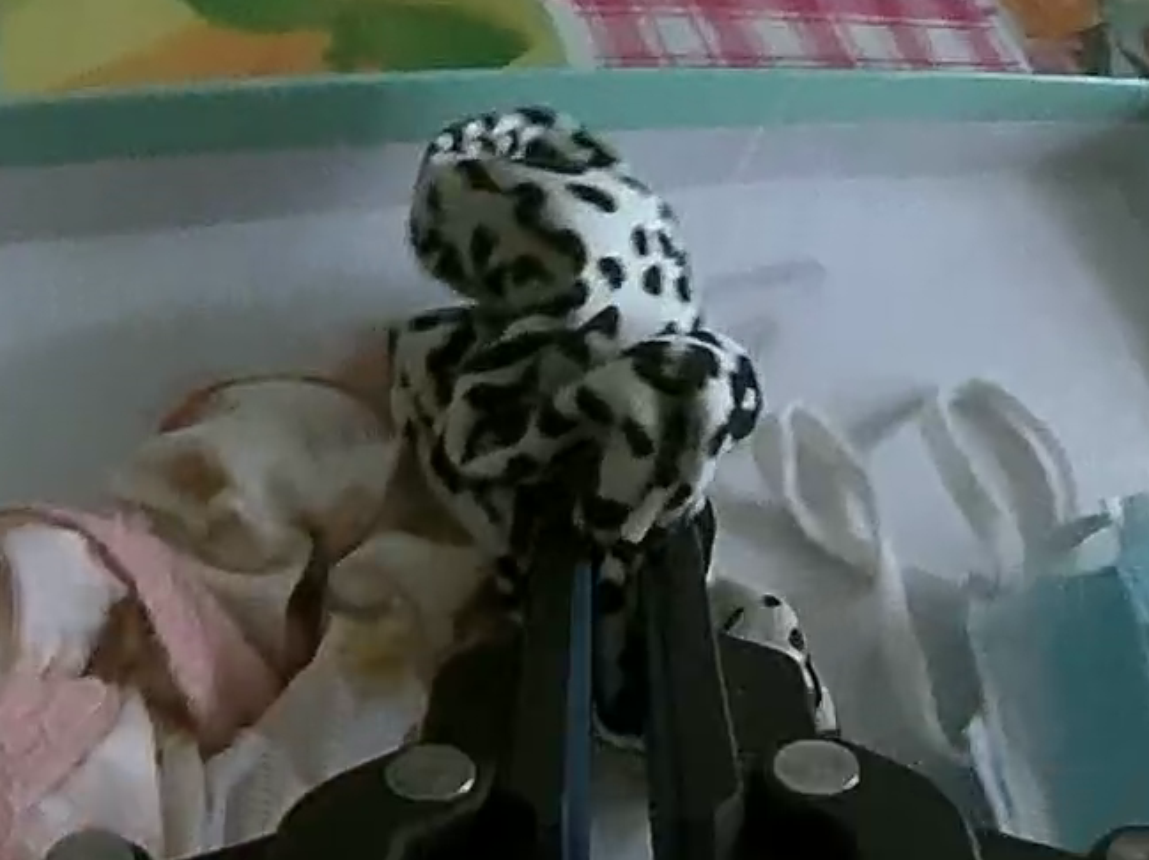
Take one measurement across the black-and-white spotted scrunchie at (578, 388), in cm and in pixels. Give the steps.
Physical size ≈ 3.7 cm
Edges: (433, 488), (719, 335)
Size in pixels = √((719 - 433)² + (488 - 335)²) = 324 px
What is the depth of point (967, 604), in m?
0.167
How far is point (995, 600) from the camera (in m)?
0.149
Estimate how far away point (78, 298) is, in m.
0.147
